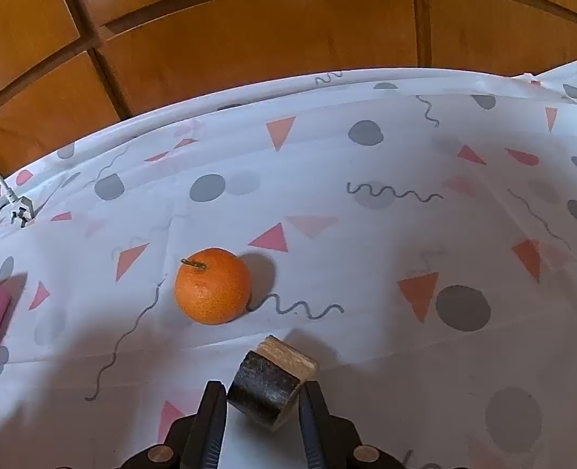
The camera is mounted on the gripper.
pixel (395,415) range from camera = 0.12 m
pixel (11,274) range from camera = 0.23 m
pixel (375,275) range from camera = 0.18 m
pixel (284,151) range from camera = 0.28 m
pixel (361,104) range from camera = 0.28 m
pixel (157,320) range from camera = 0.17 m
